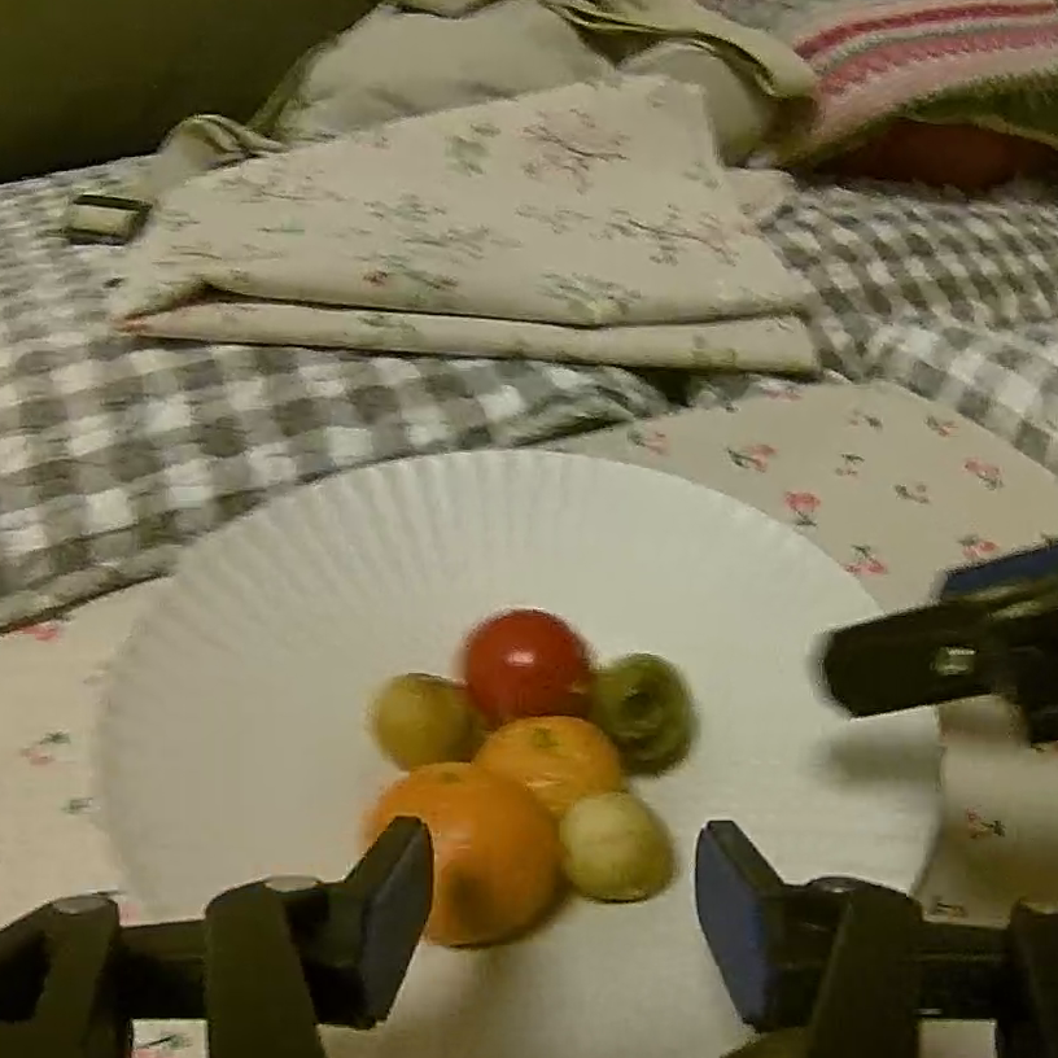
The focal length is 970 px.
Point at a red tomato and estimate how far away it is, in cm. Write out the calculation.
Position in the image: (520, 663)
Edge pixels: (461, 671), (590, 659)
Span in the image = √((590 - 461)² + (671 - 659)²) = 130 px
Physical span ≈ 3.4 cm
Depth = focal length × physical span / span in the image = 970 × 3.4 / 130 = 25.4 cm
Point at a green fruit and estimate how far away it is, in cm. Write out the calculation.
Position in the image: (642, 704)
Edge pixels: (610, 737), (685, 685)
Span in the image = √((685 - 610)² + (737 - 685)²) = 91 px
Physical span ≈ 2.4 cm
Depth = focal length × physical span / span in the image = 970 × 2.4 / 91 = 25.6 cm
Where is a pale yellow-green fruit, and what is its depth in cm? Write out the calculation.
Position in the image: (613, 844)
Edge pixels: (563, 850), (670, 843)
Span in the image = √((670 - 563)² + (850 - 843)²) = 107 px
Physical span ≈ 2.4 cm
Depth = focal length × physical span / span in the image = 970 × 2.4 / 107 = 21.8 cm
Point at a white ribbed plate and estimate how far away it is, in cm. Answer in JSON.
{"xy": [239, 763], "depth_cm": 23.1}
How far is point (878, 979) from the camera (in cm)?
8.3
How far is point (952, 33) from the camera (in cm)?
49.4
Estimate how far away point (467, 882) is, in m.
0.19
